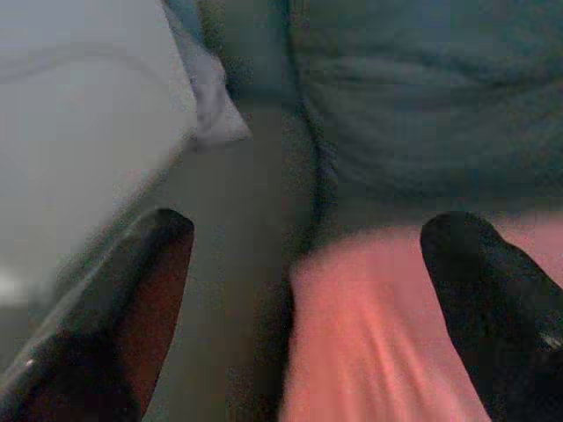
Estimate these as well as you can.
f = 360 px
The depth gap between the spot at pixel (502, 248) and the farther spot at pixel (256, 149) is 0.37m.
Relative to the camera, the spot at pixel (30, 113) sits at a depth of 0.25m.
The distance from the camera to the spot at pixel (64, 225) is 0.27m.
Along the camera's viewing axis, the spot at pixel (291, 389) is 0.24m out.
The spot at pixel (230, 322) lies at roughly 0.26m from the camera.
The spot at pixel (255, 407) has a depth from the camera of 0.24m.
